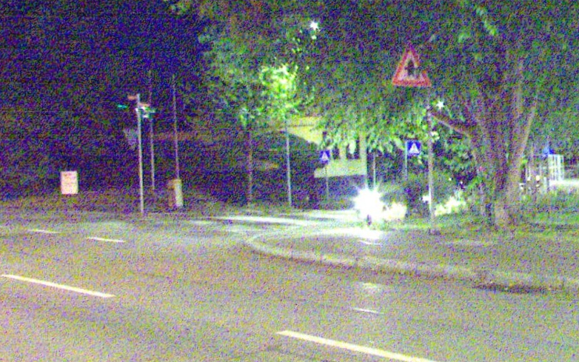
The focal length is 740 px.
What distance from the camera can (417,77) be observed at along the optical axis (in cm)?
1213

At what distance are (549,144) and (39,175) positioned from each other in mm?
23444

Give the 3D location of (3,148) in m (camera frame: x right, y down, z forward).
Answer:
(-11.44, -1.34, 33.50)

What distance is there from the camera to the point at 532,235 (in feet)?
37.0

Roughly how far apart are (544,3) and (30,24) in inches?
1157

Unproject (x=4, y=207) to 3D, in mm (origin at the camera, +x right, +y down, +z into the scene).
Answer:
(-10894, 989, 32021)

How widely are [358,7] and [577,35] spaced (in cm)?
311

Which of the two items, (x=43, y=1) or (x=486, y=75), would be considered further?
(x=43, y=1)

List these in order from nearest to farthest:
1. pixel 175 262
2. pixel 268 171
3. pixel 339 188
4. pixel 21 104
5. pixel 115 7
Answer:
pixel 175 262 < pixel 21 104 < pixel 115 7 < pixel 268 171 < pixel 339 188

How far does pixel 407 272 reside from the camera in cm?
971

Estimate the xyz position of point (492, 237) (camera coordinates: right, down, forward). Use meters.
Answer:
(3.24, 0.89, 11.49)

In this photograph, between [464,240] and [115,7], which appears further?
[115,7]

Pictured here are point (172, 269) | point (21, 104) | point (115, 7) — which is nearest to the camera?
point (172, 269)

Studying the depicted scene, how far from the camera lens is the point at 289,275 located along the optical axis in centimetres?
1026

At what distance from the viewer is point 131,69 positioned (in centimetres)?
3437

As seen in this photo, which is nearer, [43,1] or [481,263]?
[481,263]

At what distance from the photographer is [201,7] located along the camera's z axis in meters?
11.6

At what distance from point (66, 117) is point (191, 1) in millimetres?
21056

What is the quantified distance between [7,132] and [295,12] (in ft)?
68.5

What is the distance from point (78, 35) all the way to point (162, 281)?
972 inches

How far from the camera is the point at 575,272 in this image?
26.9ft

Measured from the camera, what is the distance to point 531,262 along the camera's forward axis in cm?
900

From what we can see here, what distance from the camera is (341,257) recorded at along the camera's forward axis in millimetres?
10791
